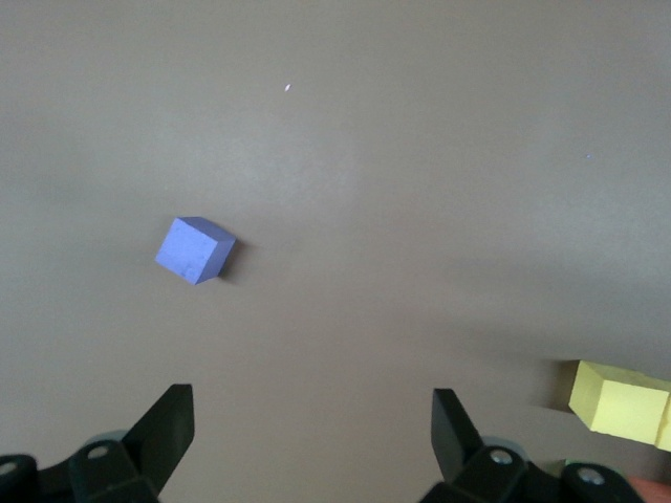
<question>How broad is the block at (196,246)?</question>
<answer>77 millimeters</answer>
<question>What depth does the camera see the block at (196,246) at?</question>
<answer>475 millimeters</answer>
